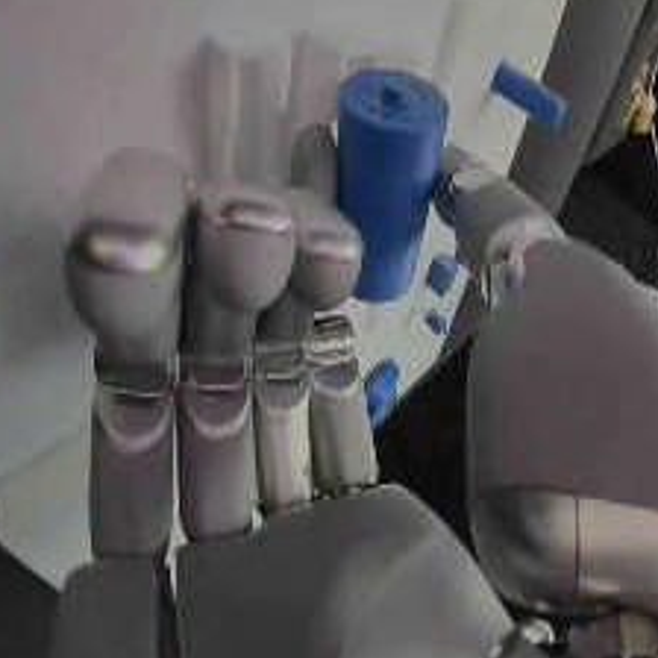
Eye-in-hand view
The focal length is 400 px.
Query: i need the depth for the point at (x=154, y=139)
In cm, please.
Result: around 10 cm
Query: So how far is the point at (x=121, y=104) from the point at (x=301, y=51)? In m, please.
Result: around 0.06 m
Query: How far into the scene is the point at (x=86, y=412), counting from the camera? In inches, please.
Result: around 5 in
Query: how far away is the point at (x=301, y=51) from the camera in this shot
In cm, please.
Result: around 11 cm
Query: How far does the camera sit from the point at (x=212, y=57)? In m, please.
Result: around 0.10 m
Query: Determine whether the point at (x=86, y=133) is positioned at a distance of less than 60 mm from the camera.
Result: no
